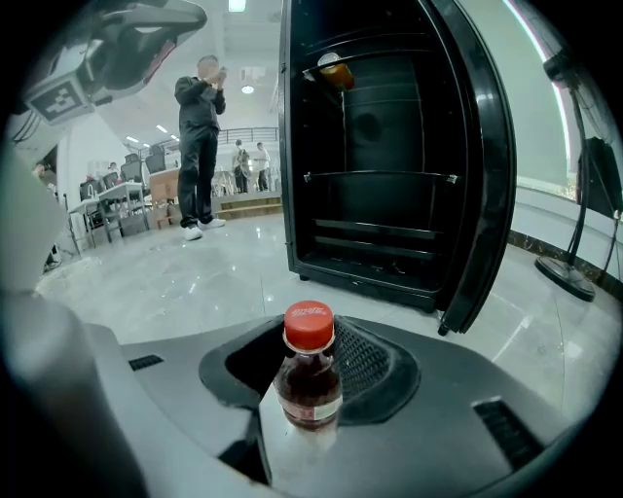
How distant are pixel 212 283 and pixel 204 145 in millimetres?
1208

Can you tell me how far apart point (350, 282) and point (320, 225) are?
149mm

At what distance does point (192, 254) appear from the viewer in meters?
0.592

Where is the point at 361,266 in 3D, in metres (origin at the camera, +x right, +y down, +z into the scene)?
(0.113, 0.044, 0.323)

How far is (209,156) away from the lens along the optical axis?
3.239 feet

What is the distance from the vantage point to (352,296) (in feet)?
1.010

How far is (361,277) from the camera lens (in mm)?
285

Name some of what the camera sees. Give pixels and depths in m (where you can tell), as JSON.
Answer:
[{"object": "small soda bottle", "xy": [309, 376]}, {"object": "fridge door", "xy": [487, 174]}, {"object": "black fridge", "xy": [389, 166], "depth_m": 0.435}]

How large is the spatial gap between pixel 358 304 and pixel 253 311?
0.214 metres

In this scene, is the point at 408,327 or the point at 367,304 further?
the point at 367,304

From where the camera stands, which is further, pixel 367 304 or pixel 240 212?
pixel 240 212

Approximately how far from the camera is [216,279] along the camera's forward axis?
0.390m

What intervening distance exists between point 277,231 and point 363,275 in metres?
0.730

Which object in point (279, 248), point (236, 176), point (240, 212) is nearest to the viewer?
point (279, 248)

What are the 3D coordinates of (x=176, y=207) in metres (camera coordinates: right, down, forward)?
(-1.979, -0.576, 1.668)

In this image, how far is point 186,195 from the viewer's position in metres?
0.832

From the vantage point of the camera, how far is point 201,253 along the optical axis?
59.9 centimetres

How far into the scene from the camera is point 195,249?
0.661 m
